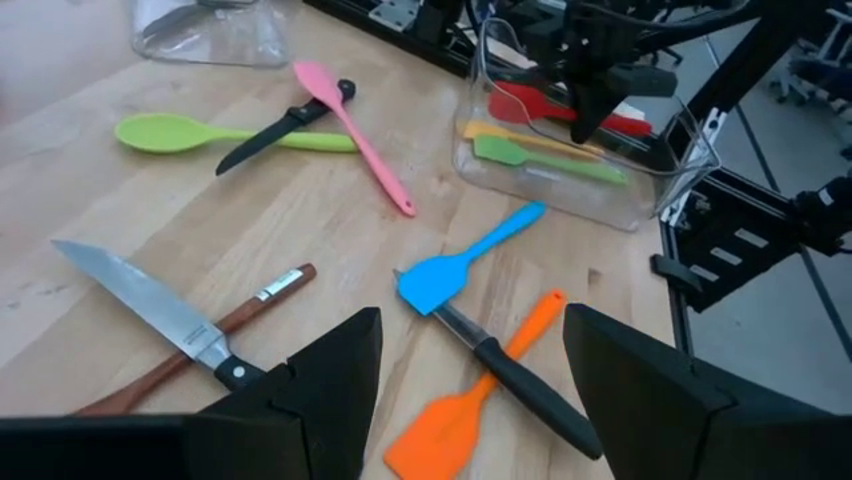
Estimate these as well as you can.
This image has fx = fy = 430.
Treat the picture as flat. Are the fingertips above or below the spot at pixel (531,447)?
above
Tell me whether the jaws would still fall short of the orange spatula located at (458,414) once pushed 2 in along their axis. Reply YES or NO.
YES
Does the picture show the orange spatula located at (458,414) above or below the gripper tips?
below
